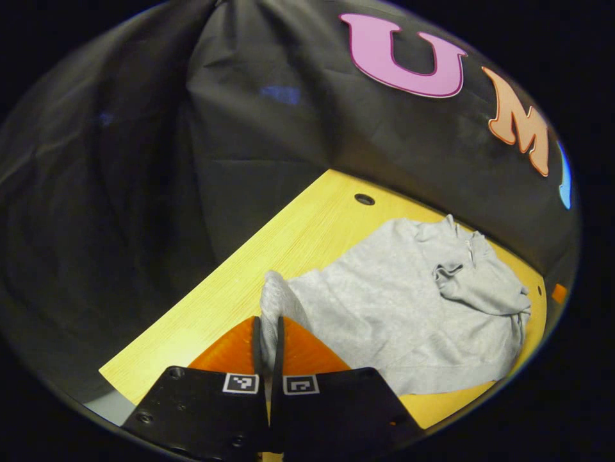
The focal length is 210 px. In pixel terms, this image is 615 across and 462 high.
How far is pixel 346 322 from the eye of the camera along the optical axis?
0.214 metres

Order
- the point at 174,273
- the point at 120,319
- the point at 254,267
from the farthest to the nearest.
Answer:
1. the point at 174,273
2. the point at 120,319
3. the point at 254,267

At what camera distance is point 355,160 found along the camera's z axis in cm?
54.9

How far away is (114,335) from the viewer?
0.303m

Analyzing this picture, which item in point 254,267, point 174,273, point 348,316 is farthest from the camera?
point 174,273

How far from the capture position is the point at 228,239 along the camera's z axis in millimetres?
745

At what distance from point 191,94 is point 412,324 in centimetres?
73.1

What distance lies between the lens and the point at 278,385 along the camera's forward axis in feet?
0.199

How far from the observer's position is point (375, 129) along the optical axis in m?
0.454

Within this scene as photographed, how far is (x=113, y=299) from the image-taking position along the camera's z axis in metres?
0.309

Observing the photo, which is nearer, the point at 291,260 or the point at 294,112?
the point at 291,260

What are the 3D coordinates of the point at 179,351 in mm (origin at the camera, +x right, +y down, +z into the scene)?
(-133, 153, 156)

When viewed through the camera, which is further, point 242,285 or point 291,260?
point 291,260

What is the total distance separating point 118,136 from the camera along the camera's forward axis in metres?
0.228

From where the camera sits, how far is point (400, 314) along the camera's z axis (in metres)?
0.225

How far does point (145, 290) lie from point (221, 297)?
1.370ft

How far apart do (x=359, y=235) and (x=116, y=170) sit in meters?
0.511

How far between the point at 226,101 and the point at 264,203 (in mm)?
385

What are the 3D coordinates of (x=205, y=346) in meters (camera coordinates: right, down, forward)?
(-0.105, 0.145, 0.172)

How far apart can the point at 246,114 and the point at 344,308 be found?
55.6cm

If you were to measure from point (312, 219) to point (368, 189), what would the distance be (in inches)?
9.74

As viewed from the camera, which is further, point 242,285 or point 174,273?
point 174,273

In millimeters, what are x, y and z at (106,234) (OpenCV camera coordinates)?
(-413, 7, 274)
